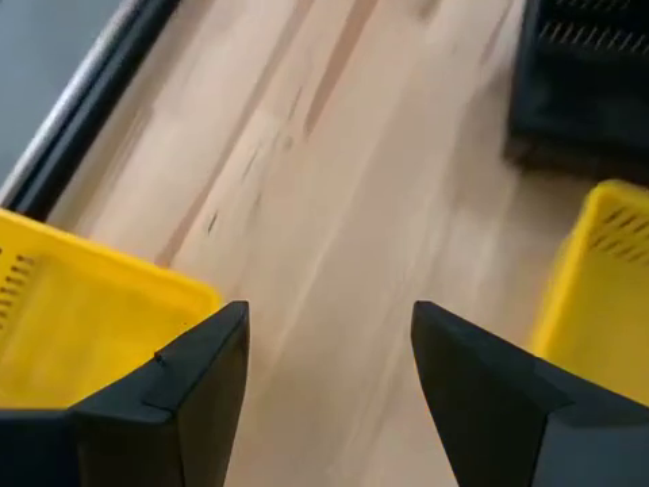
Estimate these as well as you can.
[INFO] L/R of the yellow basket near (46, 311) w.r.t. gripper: Left.
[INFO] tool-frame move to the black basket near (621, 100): Right by 19.8 cm; up by 4.9 cm; forward by 20.0 cm.
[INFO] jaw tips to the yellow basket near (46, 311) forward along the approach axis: 15.0 cm.
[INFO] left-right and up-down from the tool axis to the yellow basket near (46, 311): Left by 17.2 cm; down by 7.9 cm.
